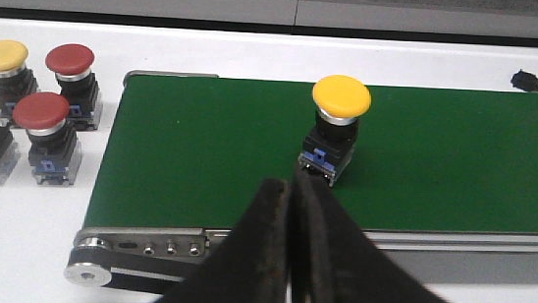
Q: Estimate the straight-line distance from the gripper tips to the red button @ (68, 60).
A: ~0.356 m
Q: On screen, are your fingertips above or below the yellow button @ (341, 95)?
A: below
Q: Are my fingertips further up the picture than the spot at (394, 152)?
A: no
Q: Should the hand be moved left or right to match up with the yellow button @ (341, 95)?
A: right
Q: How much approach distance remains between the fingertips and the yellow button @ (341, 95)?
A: ~0.198 m
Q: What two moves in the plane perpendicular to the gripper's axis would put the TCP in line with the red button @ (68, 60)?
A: left by 0.183 m, down by 0.041 m
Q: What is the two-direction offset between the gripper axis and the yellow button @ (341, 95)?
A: right by 0.036 m, down by 0.036 m
